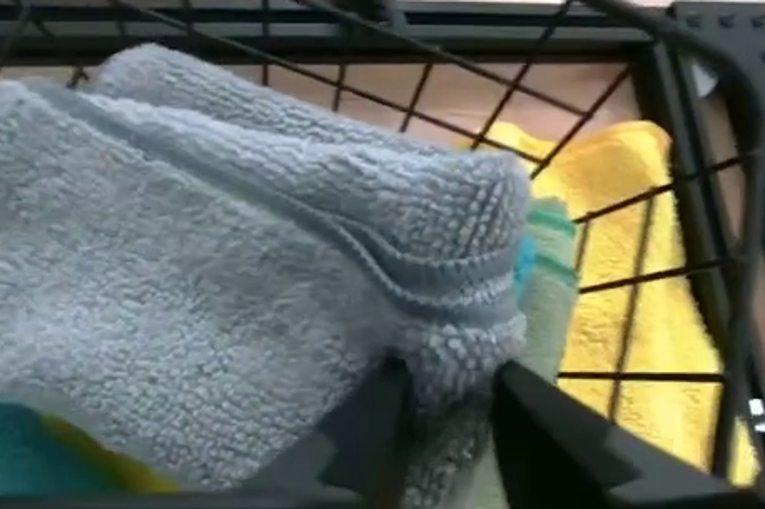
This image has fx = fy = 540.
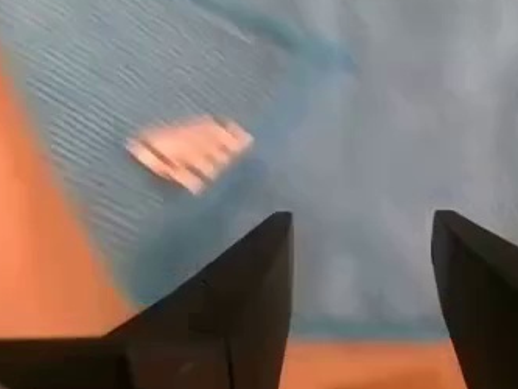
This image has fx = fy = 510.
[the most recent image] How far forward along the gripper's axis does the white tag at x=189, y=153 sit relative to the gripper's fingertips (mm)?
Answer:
about 32 mm
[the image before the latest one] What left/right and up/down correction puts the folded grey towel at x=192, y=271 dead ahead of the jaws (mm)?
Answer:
left by 54 mm, then up by 20 mm
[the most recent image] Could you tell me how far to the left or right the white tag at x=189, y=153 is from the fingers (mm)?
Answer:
left by 46 mm
